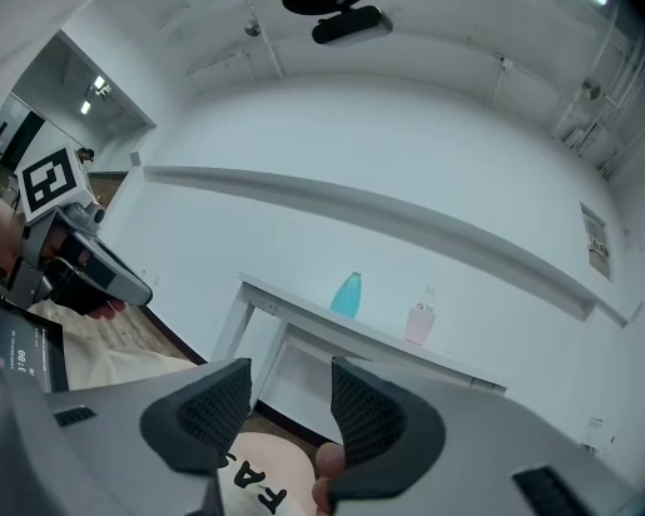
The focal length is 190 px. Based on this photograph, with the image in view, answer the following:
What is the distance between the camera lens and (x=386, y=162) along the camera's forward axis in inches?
45.38

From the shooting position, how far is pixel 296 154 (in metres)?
1.287

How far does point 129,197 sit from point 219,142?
169.0cm

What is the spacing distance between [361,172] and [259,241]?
81.7cm

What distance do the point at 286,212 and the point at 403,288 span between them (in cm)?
91.9

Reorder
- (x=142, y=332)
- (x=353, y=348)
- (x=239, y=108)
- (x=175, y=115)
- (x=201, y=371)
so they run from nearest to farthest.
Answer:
(x=201, y=371)
(x=353, y=348)
(x=142, y=332)
(x=239, y=108)
(x=175, y=115)

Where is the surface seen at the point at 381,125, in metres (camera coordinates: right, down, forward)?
(0.465, -0.986, 1.268)

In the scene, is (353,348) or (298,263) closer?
(353,348)

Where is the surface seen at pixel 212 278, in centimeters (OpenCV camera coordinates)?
(-80.6, 14.9, 123.4)

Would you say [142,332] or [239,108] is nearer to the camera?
[142,332]

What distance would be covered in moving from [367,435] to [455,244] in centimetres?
129.8

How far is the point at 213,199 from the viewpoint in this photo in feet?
4.888

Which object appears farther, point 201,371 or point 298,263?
point 298,263

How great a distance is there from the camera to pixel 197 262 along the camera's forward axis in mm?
1302

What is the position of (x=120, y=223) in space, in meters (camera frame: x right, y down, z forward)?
(-2.706, -0.522, 1.700)

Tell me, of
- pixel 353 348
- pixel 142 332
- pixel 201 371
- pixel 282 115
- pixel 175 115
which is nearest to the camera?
pixel 201 371

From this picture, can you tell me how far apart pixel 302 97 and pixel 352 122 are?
0.704 metres

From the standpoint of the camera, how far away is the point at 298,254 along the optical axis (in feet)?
3.938

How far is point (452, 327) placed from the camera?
0.934 metres

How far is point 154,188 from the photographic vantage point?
5.856 feet

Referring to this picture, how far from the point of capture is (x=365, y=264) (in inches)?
44.11

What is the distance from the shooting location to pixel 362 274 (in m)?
1.103

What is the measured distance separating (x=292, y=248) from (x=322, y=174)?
52.3 cm
